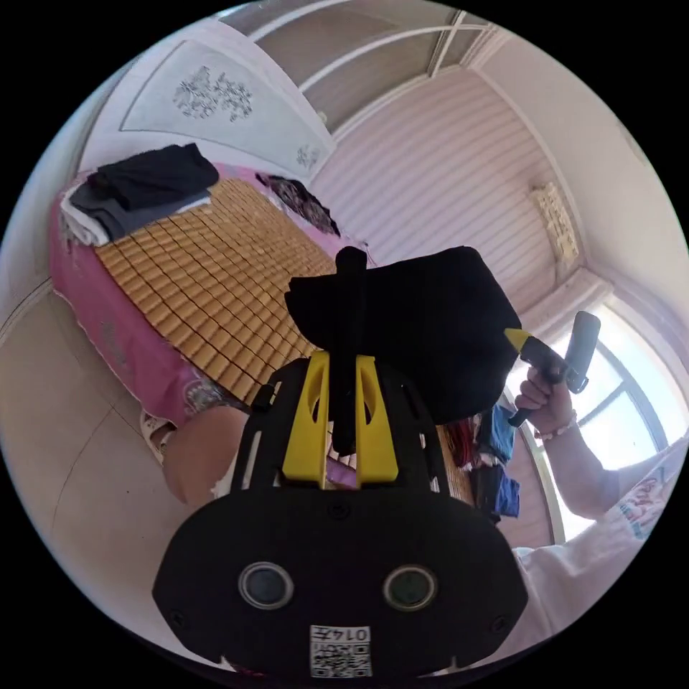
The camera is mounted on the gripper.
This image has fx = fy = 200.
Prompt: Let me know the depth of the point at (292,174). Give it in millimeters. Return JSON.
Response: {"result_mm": 1179}

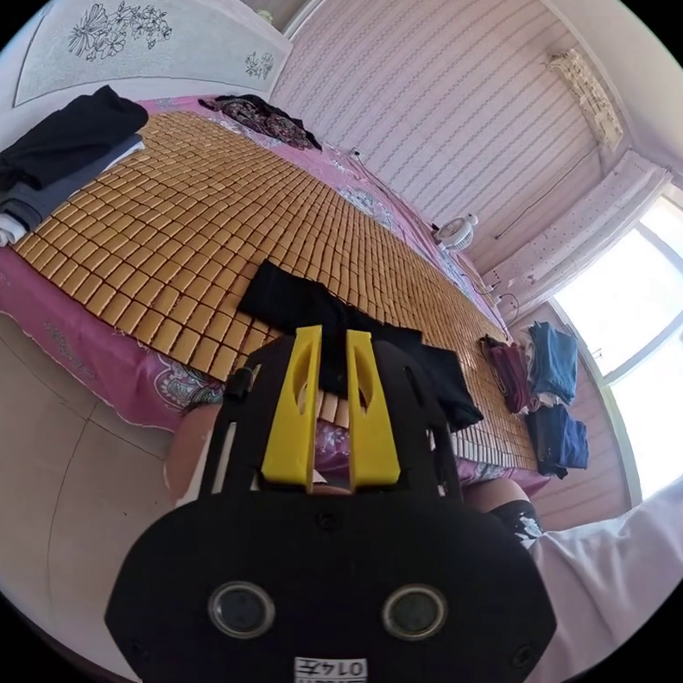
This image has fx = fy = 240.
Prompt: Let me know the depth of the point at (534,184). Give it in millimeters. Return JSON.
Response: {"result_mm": 1436}

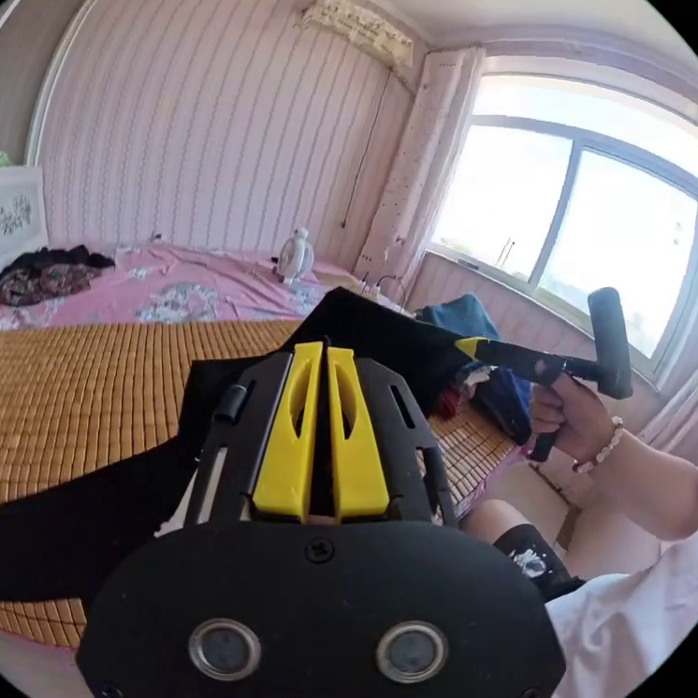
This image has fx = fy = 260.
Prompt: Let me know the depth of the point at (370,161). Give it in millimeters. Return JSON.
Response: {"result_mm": 1854}

